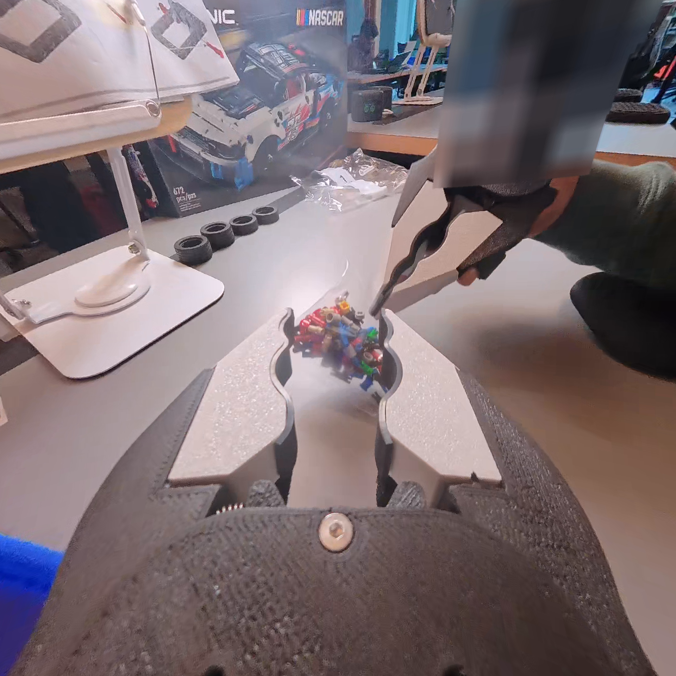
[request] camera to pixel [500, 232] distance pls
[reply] Roughly 181 mm.
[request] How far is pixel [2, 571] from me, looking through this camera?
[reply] Roughly 80 mm.
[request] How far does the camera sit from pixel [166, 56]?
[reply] Roughly 277 mm.
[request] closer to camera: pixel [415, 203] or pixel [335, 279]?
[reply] Pixel [415, 203].
